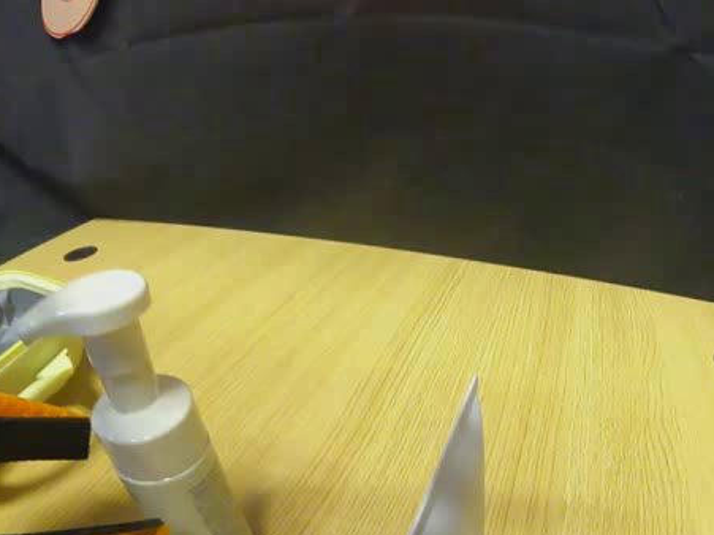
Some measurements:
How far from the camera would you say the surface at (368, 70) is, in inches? 19.4
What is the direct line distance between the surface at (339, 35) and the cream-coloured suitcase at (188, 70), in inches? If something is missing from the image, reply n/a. n/a
